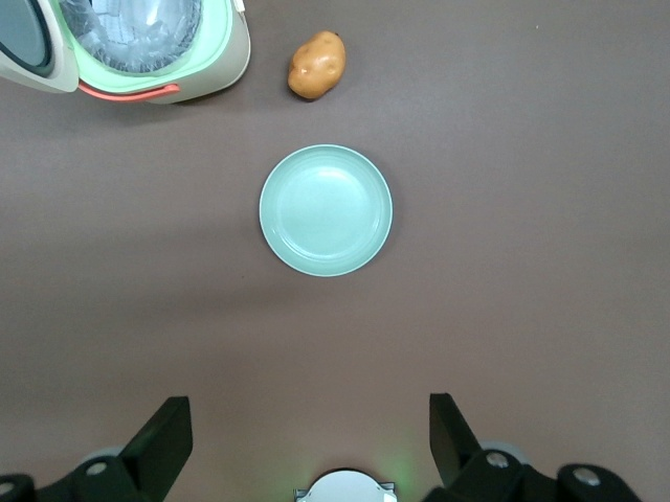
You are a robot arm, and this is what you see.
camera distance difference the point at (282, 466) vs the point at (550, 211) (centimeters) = 10.3
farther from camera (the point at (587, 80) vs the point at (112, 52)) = point at (587, 80)
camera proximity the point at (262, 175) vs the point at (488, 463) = point at (488, 463)
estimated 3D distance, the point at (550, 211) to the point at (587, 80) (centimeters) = 20.1
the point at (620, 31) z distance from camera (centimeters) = 58.0
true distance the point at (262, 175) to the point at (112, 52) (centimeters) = 25.4
